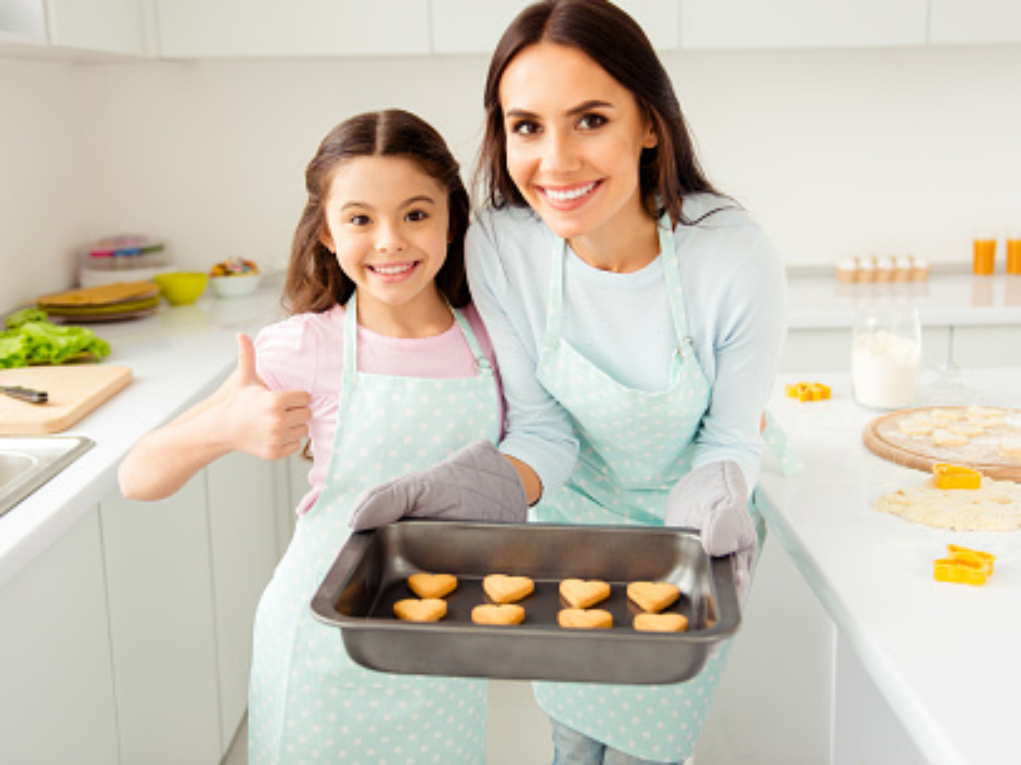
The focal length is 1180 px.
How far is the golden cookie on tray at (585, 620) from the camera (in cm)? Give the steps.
Endpoints: (557, 619), (613, 619)
True size ~ 5.3 cm
Size in the image = 613 - 557 = 56 px
Depth = focal length * true size / size in the image = 1180 * 5.3 / 56 = 111.7 cm
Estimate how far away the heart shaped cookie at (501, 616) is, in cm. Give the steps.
Endpoints: (470, 614), (525, 615)
True size ~ 5.3 cm
Size in the image = sqrt((525 - 470)**2 + (615 - 614)**2) = 55 px
Depth = focal length * true size / size in the image = 1180 * 5.3 / 55 = 113.7 cm
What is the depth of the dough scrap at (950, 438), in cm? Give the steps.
Endpoints: (929, 437), (971, 438)
True size ~ 5.6 cm
Size in the image = sqrt((971 - 929)**2 + (438 - 437)**2) = 42 px
Depth = focal length * true size / size in the image = 1180 * 5.6 / 42 = 157.3 cm
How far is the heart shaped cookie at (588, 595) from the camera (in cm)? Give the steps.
Endpoints: (558, 591), (610, 595)
True size ~ 5.2 cm
Size in the image = sqrt((610 - 558)**2 + (595 - 591)**2) = 52 px
Depth = focal length * true size / size in the image = 1180 * 5.2 / 52 = 118.0 cm
